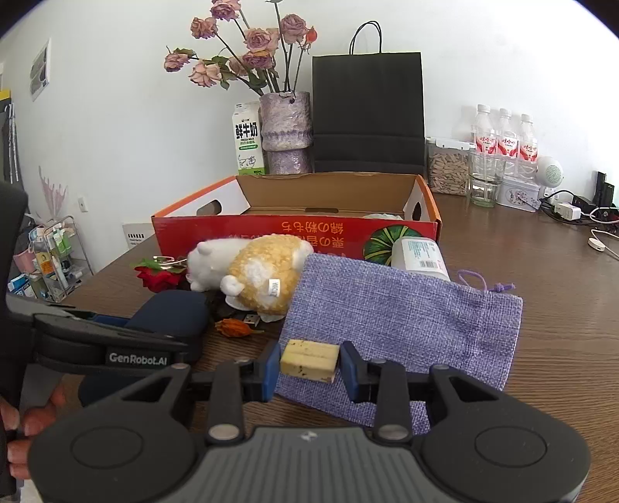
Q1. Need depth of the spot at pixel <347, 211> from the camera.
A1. 48.7 cm

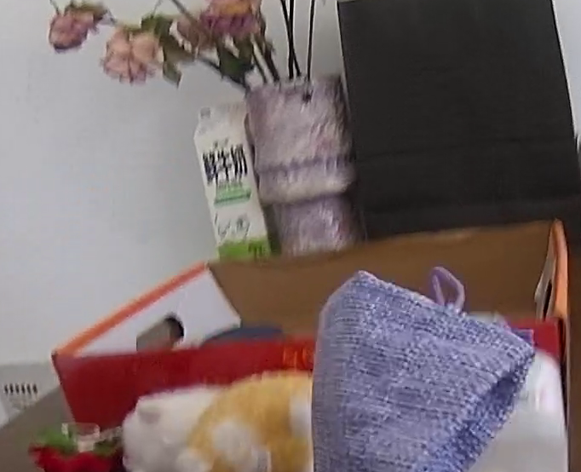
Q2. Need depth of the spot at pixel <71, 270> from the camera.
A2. 116.4 cm

